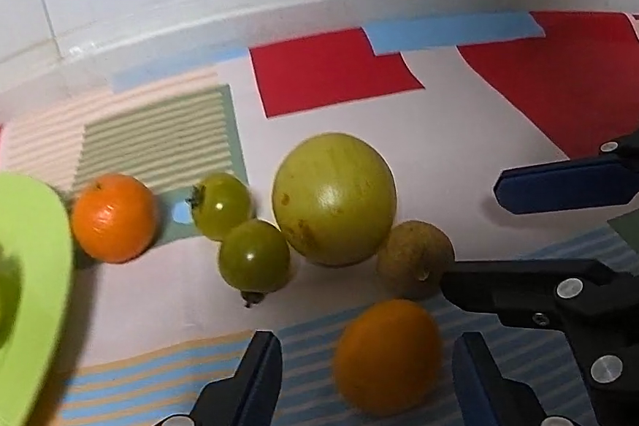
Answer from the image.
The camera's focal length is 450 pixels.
Question: 10 cm wide hole, the big yellow-green fruit seen at (333, 198) pass or not
Return a boolean.
Answer: True

Question: For the orange seen at (385, 366), is its width over 1 cm? Return a boolean.
Answer: True

Question: The orange seen at (385, 366) and the big yellow-green fruit seen at (333, 198): which one is nearer to the camera? Tell me briefly.
Answer: The orange, it seems.

Question: What distance is there between the orange seen at (385, 366) and the big yellow-green fruit seen at (333, 198)? Tell me briefly.
Answer: Approximately 6.1 cm.

